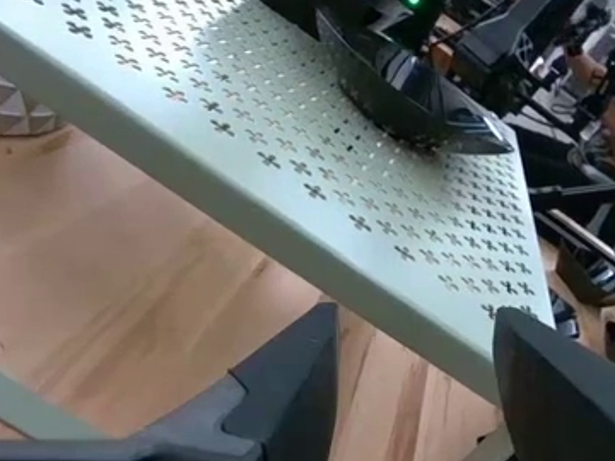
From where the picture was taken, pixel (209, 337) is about 305 mm away.
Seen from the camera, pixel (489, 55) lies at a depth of 636 mm.
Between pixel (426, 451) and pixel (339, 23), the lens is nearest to pixel (339, 23).
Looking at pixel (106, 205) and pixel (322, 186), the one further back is pixel (106, 205).
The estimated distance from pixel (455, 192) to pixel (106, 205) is 214 mm.
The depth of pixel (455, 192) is 227 mm.
